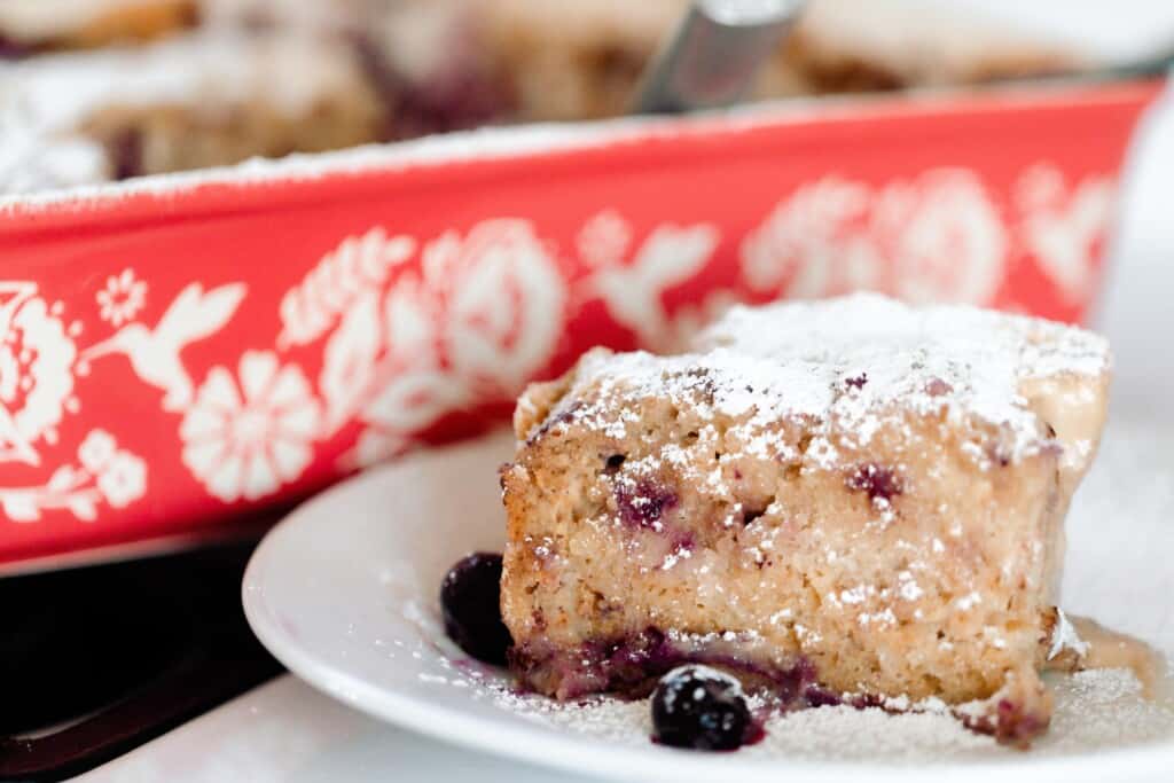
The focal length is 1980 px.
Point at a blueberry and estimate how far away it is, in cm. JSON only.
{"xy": [476, 607], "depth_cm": 24.0}
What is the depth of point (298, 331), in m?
0.267
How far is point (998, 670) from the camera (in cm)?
21.8
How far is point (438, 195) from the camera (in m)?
0.269
